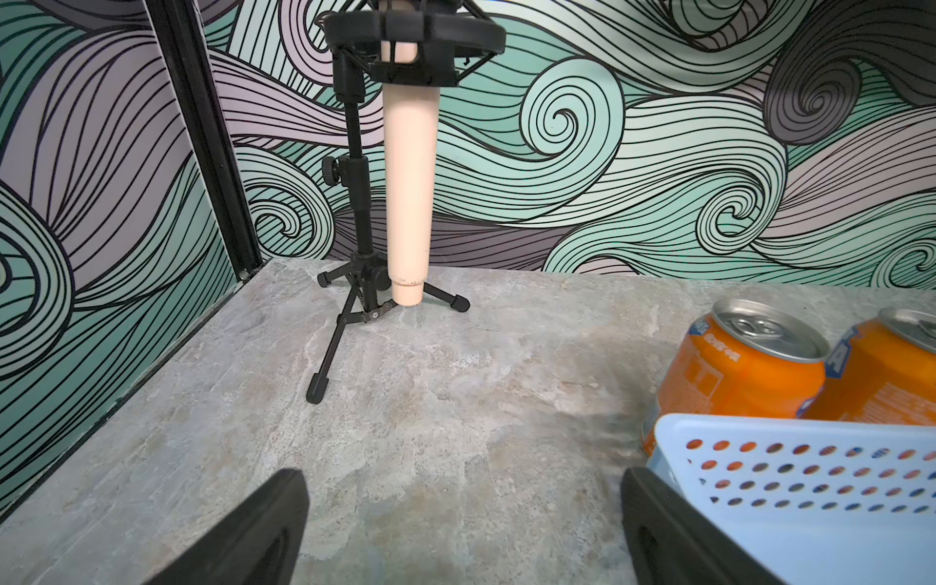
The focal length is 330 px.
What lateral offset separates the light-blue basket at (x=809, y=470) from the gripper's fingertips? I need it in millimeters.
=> 197 to the right
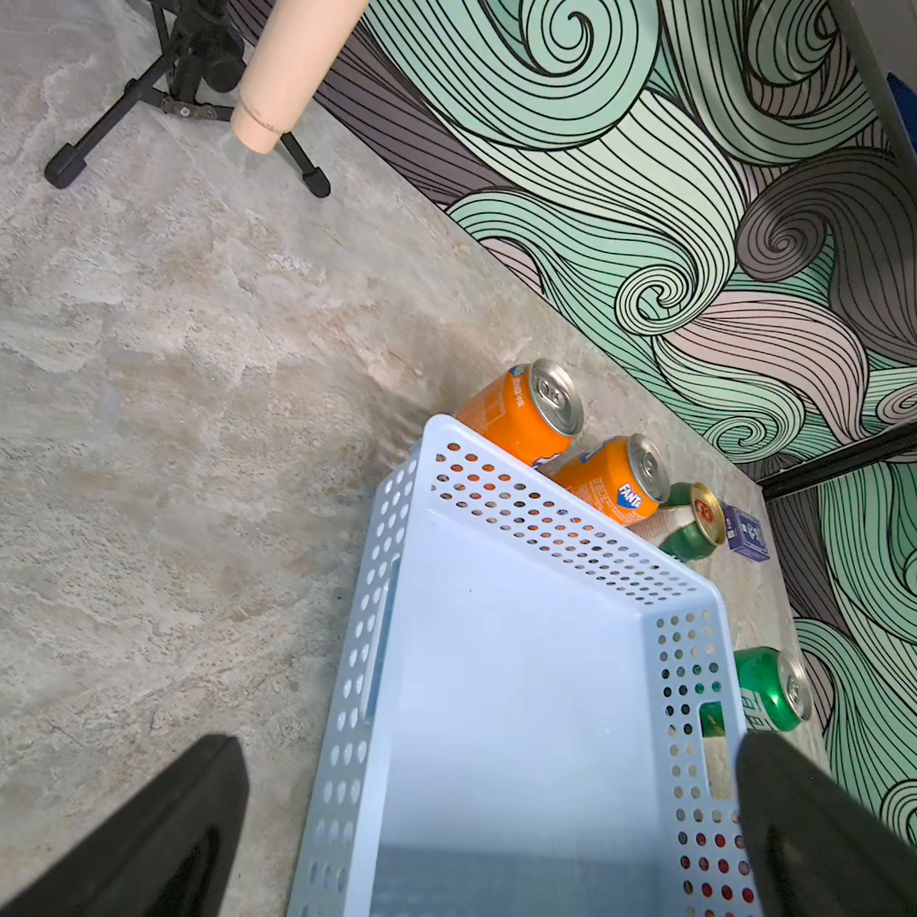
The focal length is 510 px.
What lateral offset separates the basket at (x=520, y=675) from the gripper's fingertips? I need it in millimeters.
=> 23 to the right
